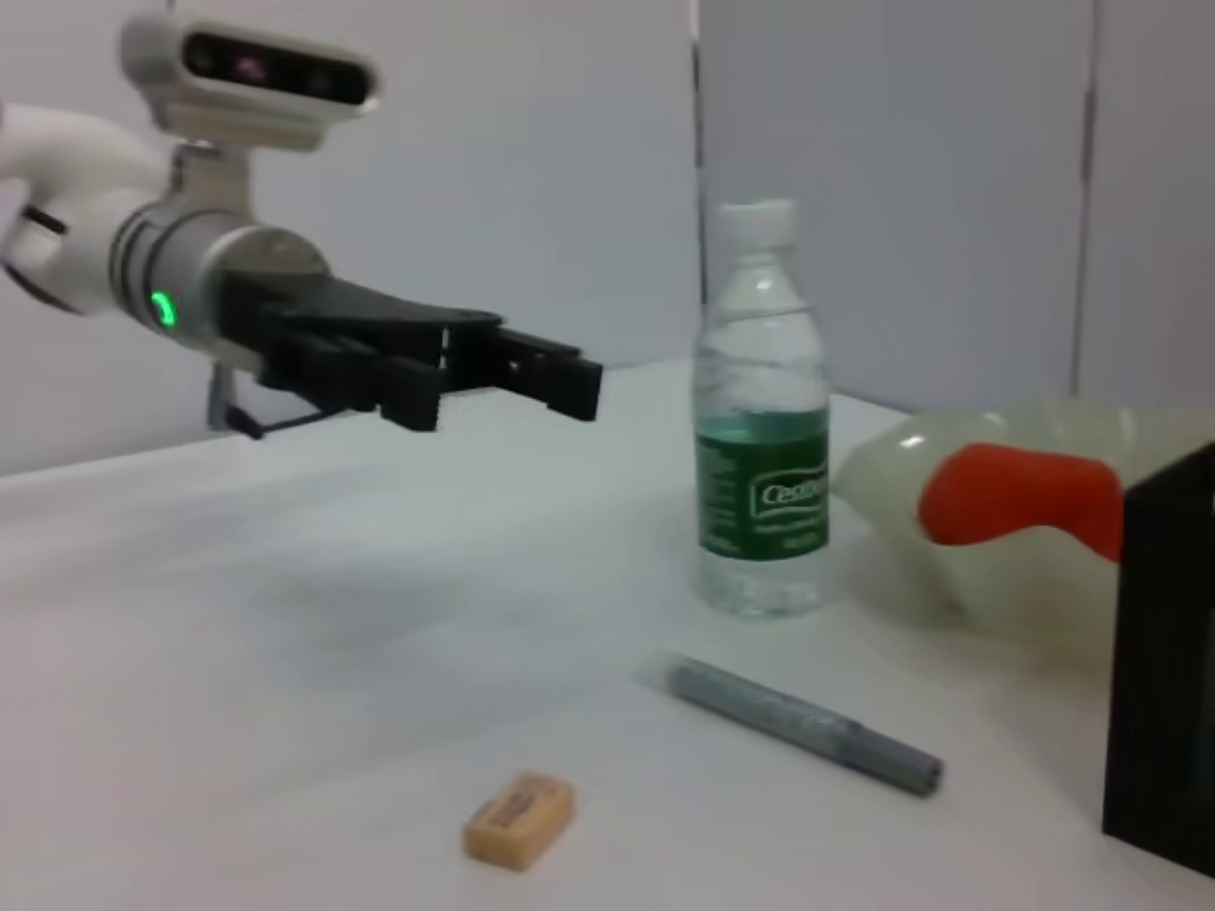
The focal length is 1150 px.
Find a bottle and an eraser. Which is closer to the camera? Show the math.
Bottle: pixel (762, 397), depth ≈ 47.4 cm
Eraser: pixel (513, 830), depth ≈ 34.9 cm
Depths: 34.9 < 47.4
Closer to the camera: eraser
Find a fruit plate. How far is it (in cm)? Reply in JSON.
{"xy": [1031, 587], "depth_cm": 43.7}
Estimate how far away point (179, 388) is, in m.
0.874
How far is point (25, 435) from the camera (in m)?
0.840
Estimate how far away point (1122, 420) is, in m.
0.581
